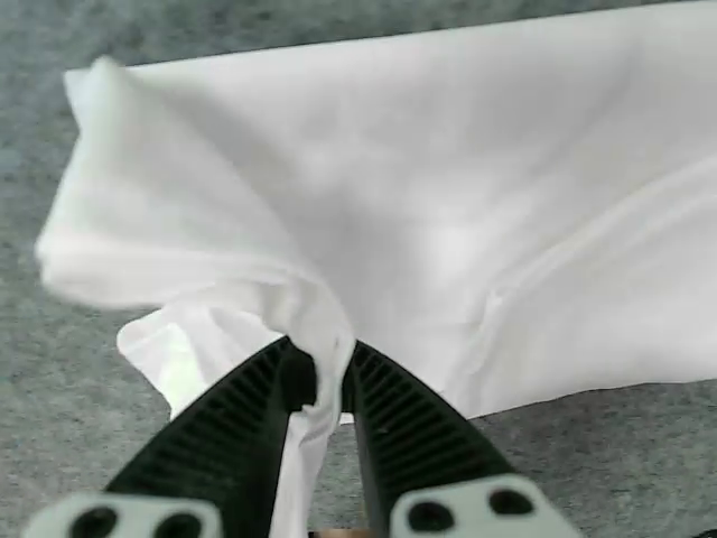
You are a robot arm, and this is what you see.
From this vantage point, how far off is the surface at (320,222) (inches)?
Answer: 6.5 in
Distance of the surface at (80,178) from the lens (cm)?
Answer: 14.9 cm
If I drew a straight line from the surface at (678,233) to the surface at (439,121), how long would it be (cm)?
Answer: 9.0 cm
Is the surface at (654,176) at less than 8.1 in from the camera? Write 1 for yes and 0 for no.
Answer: 1
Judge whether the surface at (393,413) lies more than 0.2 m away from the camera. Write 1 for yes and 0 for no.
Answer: 0
